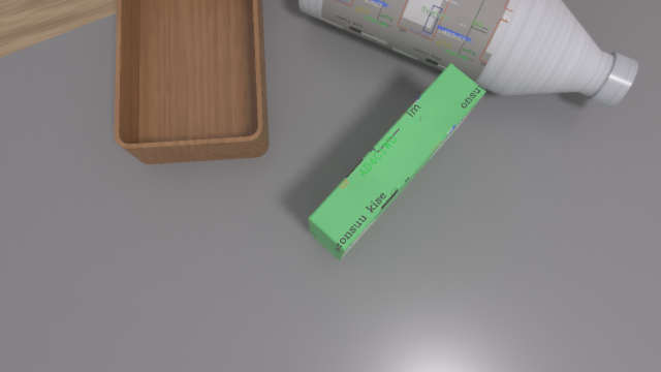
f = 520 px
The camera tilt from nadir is 12 degrees.
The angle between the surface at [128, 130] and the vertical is 0 degrees.
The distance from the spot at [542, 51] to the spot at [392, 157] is 10.6 cm.
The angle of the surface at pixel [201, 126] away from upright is 90 degrees.
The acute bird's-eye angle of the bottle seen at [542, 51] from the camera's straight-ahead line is 70 degrees.
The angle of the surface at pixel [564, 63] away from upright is 46 degrees.
